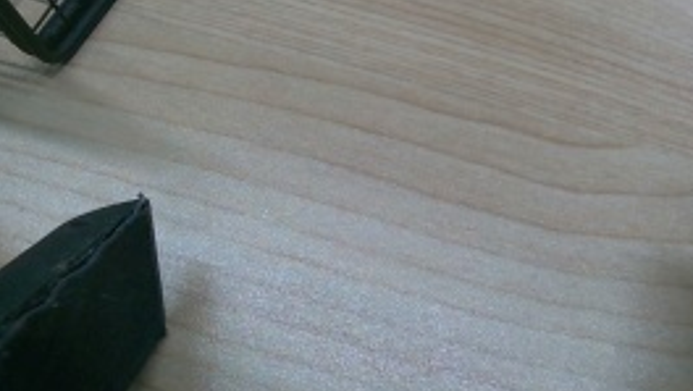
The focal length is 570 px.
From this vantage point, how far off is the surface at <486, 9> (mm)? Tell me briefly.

Around 125 millimetres.

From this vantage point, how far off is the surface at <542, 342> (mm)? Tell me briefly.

Around 93 millimetres.

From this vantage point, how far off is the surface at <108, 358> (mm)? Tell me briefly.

Around 73 millimetres.

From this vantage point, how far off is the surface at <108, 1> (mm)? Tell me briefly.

Around 131 millimetres.

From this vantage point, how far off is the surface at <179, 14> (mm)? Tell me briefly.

Around 130 millimetres.

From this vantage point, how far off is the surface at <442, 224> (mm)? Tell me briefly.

Around 104 millimetres.

